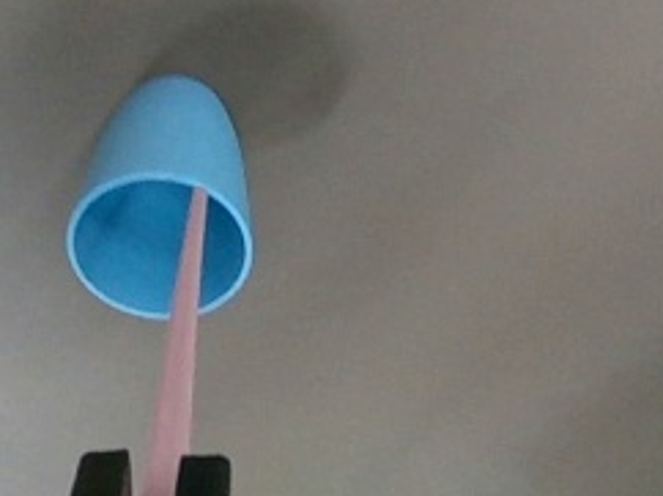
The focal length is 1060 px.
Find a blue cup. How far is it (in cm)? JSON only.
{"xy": [168, 143], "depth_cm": 44.4}
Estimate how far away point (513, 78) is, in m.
0.520
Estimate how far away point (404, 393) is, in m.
0.636
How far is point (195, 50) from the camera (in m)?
0.515
